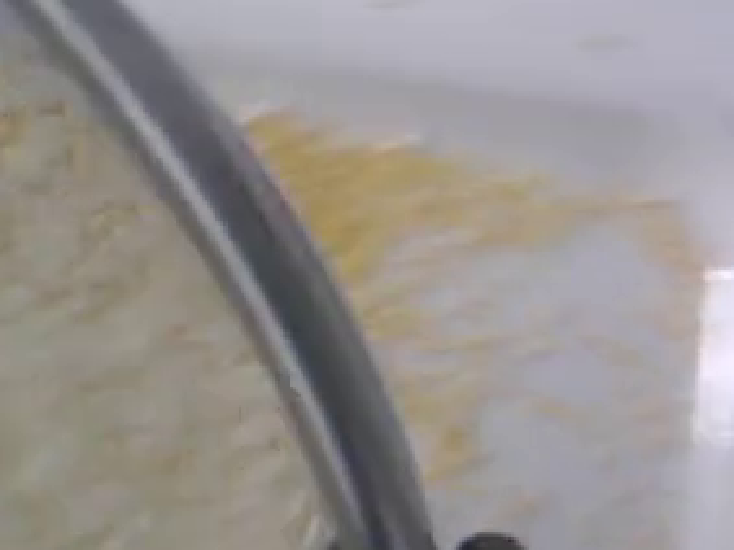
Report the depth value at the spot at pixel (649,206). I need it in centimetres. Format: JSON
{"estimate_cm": 21.4}
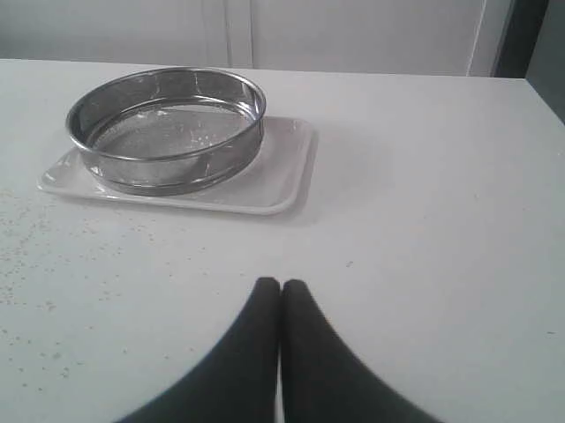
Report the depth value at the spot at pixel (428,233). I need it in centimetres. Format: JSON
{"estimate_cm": 39.3}
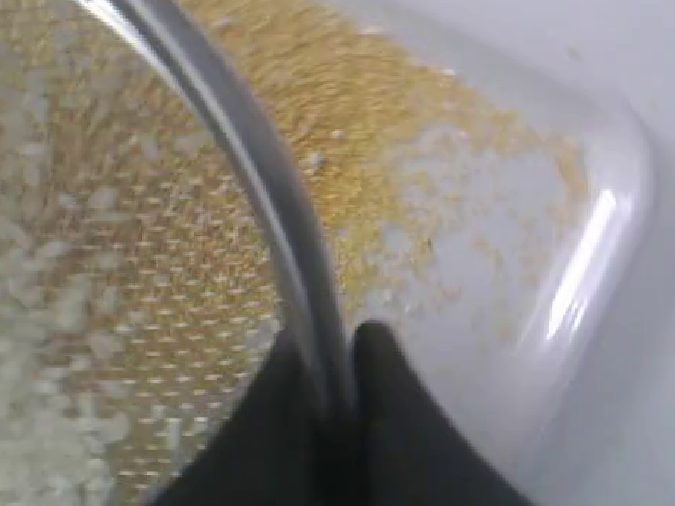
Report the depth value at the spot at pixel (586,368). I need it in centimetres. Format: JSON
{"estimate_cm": 22.2}
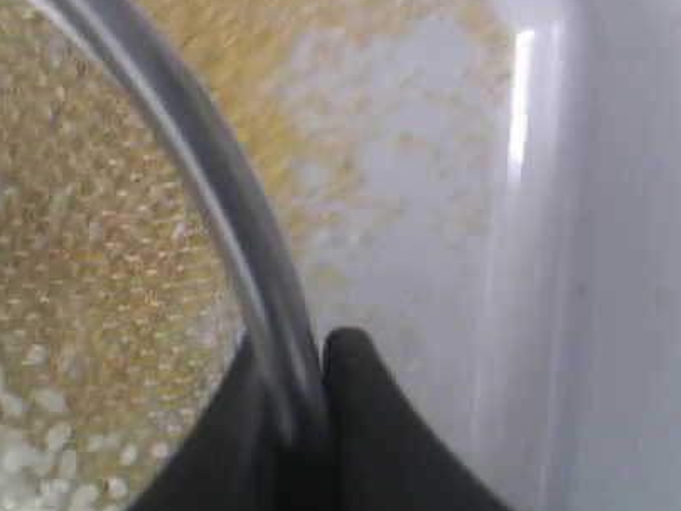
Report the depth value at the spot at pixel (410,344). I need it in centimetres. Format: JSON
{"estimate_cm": 21.6}
